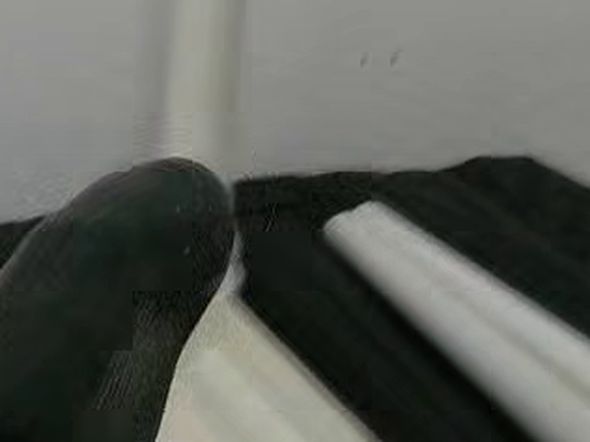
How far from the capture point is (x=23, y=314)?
2.67 inches

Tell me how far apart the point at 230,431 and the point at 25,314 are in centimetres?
32.0

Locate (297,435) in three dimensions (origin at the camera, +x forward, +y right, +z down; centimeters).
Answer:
(37.9, 0.2, 10.1)

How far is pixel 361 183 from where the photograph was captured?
2.095 feet

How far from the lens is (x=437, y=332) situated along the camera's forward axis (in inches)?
18.52

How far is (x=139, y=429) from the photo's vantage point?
0.251 feet

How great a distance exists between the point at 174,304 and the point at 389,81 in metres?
0.542

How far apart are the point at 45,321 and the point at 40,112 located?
0.439 m

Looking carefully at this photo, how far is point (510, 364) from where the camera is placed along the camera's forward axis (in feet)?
1.449

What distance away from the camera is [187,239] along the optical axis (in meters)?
0.086

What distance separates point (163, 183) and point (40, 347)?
27 millimetres

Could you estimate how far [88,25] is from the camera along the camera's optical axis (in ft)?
1.511

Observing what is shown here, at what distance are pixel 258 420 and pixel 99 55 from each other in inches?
9.34

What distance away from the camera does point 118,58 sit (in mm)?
472

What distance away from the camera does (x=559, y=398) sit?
1.364ft

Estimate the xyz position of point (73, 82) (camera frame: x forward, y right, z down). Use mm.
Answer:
(475, -133, -85)

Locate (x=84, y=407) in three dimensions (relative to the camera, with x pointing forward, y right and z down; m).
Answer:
(0.067, -0.017, 0.015)
